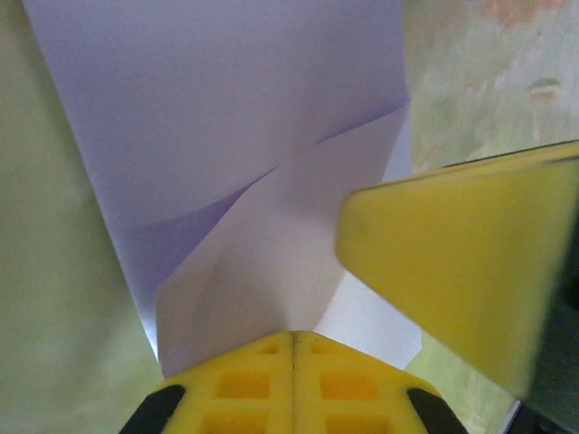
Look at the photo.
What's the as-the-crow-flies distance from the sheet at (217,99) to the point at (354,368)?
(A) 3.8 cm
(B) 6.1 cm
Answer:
B
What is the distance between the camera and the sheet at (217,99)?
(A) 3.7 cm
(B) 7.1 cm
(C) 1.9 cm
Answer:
B
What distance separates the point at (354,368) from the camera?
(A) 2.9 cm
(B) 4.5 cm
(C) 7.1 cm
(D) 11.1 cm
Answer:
C
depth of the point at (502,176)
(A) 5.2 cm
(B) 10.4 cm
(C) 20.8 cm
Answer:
A
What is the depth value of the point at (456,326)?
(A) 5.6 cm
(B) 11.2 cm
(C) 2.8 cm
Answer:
A
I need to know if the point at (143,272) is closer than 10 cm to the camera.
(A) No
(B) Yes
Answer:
B
